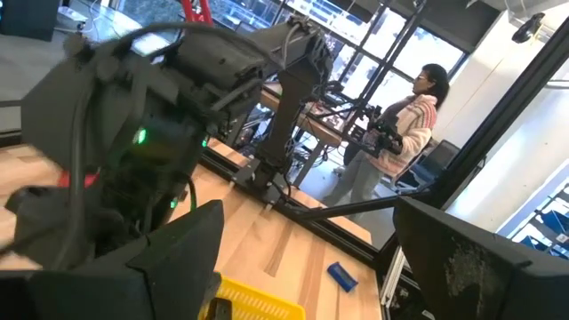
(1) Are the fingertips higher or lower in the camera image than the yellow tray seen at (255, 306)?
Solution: Higher.
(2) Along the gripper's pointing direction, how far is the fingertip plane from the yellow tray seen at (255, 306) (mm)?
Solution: About 214mm.
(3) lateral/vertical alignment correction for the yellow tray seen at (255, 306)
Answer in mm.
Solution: Left by 55mm; down by 272mm.
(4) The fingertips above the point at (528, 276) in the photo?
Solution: Yes.
